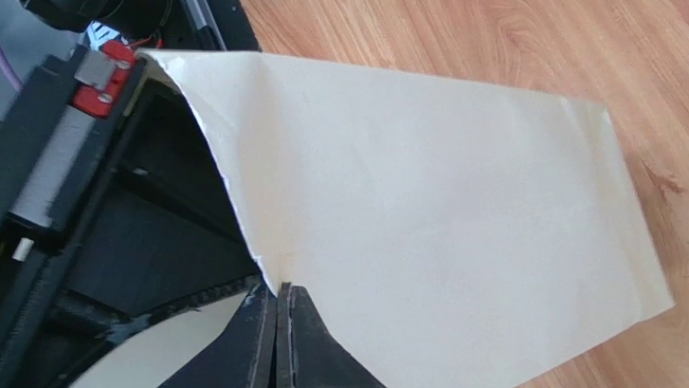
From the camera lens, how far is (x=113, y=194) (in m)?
0.149

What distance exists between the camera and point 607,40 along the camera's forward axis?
1.371 feet

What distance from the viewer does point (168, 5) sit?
0.552 metres

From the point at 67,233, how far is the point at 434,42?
375mm

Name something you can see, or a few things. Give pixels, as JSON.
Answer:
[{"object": "paper bag", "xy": [447, 230]}]

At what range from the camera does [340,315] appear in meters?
0.165

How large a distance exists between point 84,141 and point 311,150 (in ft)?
0.210

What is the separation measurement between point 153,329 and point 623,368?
333 mm

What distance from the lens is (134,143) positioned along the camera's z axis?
0.497ft

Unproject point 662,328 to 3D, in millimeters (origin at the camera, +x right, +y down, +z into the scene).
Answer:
(189, 81, 382)

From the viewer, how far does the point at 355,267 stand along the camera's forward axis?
0.574 feet

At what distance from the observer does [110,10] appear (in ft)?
1.661

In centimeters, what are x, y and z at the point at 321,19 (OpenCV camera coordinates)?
(-2.0, -14.2, 50.7)

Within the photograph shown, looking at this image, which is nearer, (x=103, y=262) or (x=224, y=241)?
(x=103, y=262)

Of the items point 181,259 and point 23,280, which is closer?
point 23,280

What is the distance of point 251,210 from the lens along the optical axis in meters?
0.153

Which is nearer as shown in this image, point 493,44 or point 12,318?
point 12,318

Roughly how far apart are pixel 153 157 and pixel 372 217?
0.067m
